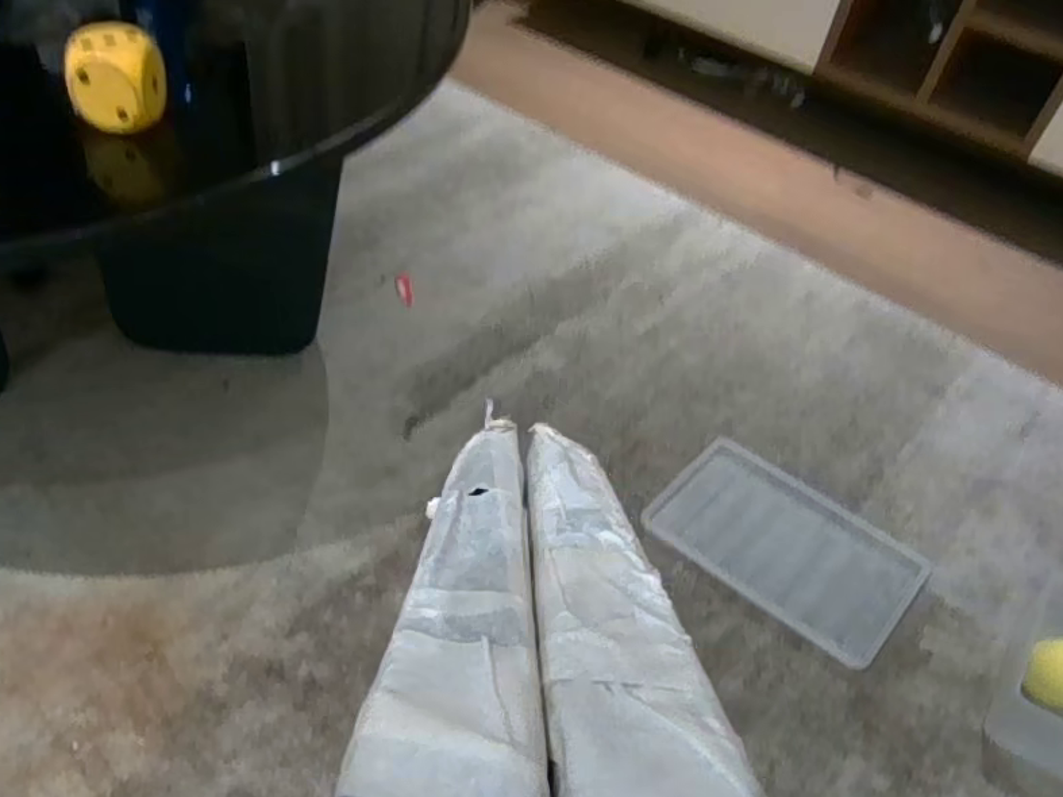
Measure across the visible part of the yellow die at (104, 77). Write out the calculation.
Physical size ≈ 6.2 cm
Endpoints: (65, 77), (165, 77)
Size in pixels = 165 - 65 = 100 px
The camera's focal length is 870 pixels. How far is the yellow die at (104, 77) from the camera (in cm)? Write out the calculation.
Depth = focal length * physical size / size in pixels = 870 * 6.2 / 100 = 53.9 cm
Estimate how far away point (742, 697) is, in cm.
82.3
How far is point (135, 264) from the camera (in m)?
0.97
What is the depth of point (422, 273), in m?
1.22
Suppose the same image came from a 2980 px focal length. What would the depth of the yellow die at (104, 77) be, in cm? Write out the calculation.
Depth = focal length * physical size / size in pixels = 2980 * 6.2 / 100 = 184.8 cm
